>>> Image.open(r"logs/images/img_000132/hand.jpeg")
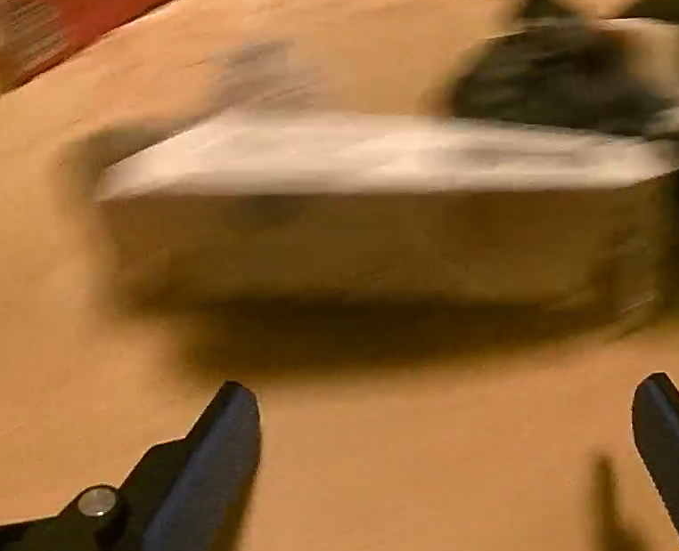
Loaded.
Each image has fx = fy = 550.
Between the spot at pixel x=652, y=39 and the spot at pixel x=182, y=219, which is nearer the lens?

spot at pixel x=182, y=219

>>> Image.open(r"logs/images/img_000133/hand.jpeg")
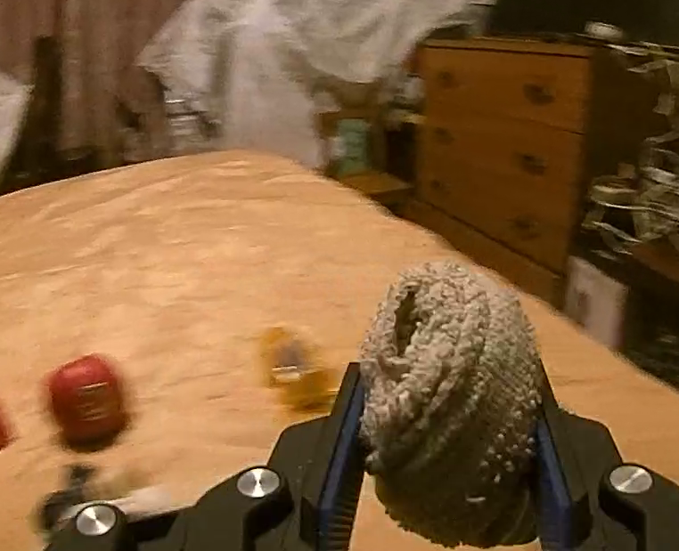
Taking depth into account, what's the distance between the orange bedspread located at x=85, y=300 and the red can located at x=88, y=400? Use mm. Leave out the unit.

318

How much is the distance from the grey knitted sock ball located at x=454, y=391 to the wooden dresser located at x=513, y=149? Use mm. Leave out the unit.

1443

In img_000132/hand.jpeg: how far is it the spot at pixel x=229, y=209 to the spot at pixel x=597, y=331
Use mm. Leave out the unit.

98

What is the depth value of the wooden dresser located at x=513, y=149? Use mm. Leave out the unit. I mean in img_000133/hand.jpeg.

1408

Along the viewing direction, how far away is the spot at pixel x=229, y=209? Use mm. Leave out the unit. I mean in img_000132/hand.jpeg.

100

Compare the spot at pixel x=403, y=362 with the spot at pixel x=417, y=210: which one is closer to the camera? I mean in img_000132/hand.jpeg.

spot at pixel x=417, y=210

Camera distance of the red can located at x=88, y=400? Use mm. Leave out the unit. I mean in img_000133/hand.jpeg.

397

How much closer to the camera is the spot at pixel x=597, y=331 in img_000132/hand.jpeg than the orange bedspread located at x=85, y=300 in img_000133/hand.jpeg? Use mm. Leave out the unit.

544

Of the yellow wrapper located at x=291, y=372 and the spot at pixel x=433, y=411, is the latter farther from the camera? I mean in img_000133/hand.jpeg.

No.

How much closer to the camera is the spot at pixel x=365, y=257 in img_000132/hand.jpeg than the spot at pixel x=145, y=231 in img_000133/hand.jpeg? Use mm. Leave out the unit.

787

